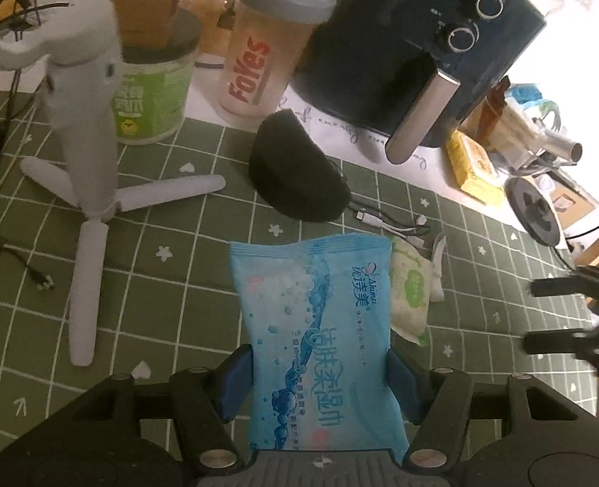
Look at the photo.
The distance between the camera and point column 323, row 93 comes out to 43.4 cm.
Depth-wise, of point column 44, row 141 and point column 527, row 87, the nearer is point column 44, row 141.
Of point column 522, row 220 and point column 112, row 216, the more distant from the viewpoint is point column 522, row 220.
